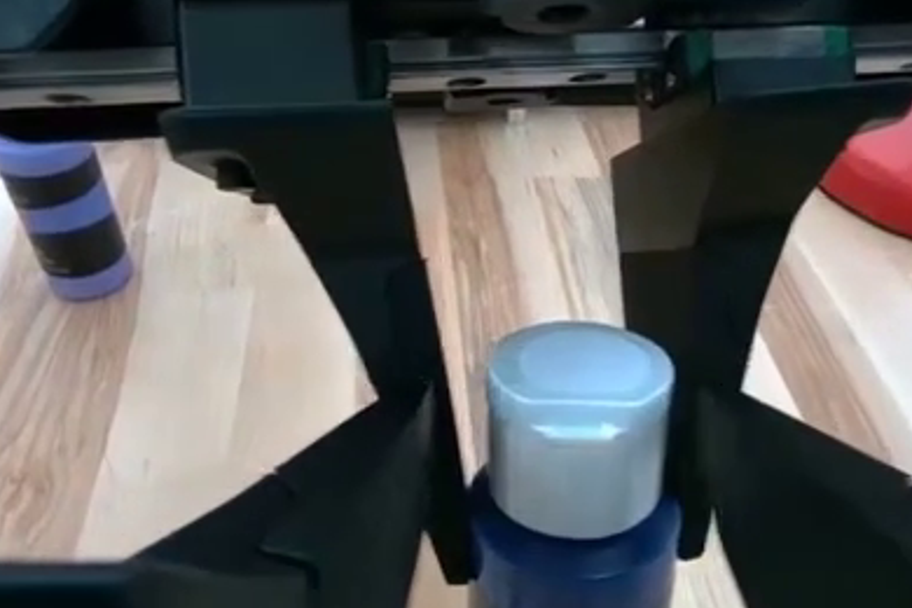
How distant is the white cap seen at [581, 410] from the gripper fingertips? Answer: About 0.5 cm straight-line.
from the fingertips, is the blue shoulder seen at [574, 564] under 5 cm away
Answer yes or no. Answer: yes
